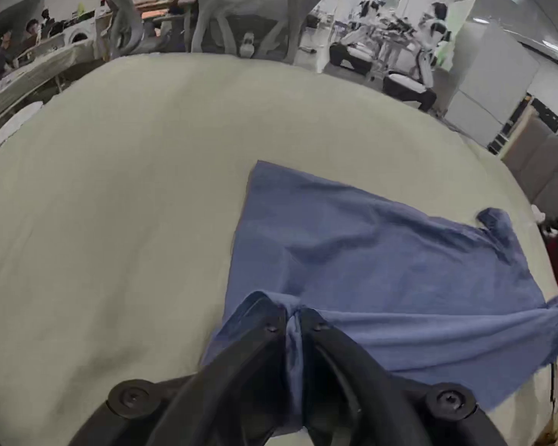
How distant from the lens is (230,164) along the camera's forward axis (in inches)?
11.37

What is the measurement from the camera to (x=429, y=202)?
1.070 feet

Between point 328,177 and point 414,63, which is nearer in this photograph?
point 328,177

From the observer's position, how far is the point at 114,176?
0.793 ft

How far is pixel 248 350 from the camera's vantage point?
7.4 centimetres

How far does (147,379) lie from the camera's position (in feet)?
0.42

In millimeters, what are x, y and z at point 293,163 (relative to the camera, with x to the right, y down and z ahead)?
(22, -88, 313)

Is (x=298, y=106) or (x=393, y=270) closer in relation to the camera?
(x=393, y=270)

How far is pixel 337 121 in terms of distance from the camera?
43.1 cm

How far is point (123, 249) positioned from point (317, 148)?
317mm

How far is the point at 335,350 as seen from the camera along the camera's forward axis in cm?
7.2

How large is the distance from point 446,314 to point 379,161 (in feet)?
0.94

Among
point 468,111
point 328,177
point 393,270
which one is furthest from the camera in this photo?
point 468,111

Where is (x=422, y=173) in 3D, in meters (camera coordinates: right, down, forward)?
(0.298, -0.102, 0.380)

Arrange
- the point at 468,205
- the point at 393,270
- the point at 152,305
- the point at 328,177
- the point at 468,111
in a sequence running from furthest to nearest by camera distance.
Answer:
the point at 468,111 > the point at 468,205 > the point at 328,177 > the point at 393,270 > the point at 152,305

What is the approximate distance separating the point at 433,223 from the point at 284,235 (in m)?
0.23

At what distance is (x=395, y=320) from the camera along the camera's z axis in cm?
17.3

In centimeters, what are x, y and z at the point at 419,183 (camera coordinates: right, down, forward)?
(26.8, -7.5, 35.4)

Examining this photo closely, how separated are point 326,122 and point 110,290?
0.46 metres

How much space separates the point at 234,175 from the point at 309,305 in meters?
0.18

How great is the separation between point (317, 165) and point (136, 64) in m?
0.79

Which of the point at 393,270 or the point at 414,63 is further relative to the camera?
the point at 414,63

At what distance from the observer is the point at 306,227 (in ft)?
0.78
